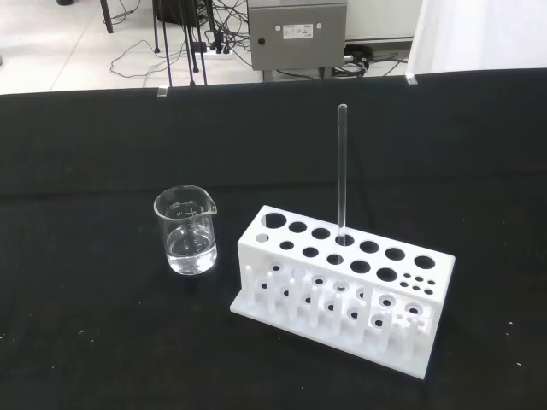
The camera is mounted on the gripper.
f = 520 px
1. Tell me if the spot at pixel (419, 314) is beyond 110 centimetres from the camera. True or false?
false
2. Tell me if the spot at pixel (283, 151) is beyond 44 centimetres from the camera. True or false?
true
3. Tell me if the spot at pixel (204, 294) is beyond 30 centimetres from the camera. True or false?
true
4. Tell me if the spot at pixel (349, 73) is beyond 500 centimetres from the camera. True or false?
false
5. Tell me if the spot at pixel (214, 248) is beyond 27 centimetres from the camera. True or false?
true
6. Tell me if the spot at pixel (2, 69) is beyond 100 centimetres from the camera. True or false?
true
